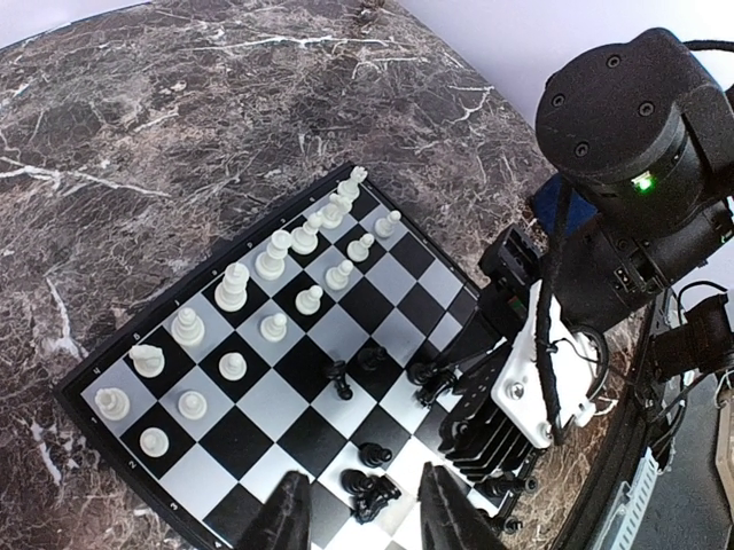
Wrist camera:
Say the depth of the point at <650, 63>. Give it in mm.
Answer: 92 mm
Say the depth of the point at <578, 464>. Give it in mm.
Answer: 308 mm
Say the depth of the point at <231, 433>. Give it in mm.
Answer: 201 mm
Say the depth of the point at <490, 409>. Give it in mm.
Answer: 143 mm
